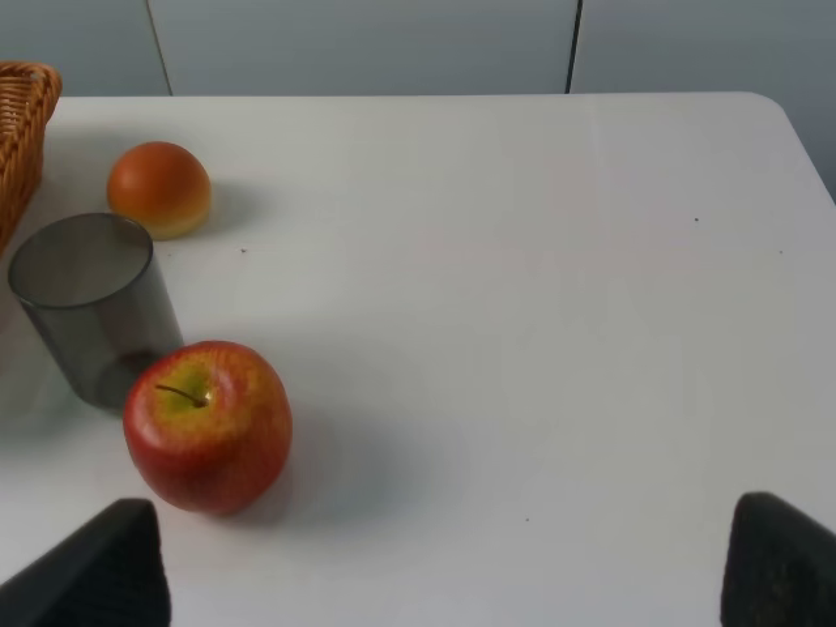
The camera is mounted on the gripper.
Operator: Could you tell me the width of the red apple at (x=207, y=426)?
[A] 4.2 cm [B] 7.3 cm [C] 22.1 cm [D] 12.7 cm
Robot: [B] 7.3 cm
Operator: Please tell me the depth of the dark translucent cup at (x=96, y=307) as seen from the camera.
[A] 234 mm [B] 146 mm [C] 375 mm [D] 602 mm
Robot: [C] 375 mm
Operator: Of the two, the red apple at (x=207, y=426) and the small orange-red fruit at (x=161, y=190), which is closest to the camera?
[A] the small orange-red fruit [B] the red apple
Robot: [B] the red apple
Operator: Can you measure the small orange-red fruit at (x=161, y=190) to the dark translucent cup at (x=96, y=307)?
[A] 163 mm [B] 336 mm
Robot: [A] 163 mm
